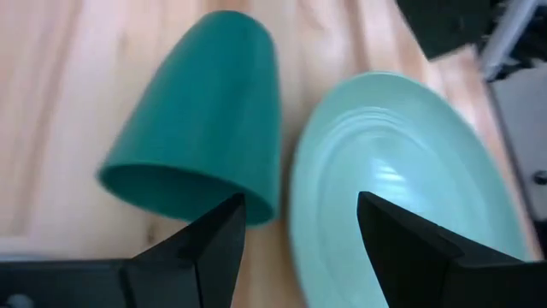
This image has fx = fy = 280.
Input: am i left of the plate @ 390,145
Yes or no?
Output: yes
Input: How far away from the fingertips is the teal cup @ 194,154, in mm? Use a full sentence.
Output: The gap between the jaw tips and the teal cup @ 194,154 is about 45 mm.
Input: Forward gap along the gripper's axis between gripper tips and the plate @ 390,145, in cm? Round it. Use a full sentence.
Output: Along the tool axis, the plate @ 390,145 sits beyond the tool tip by 14 cm.
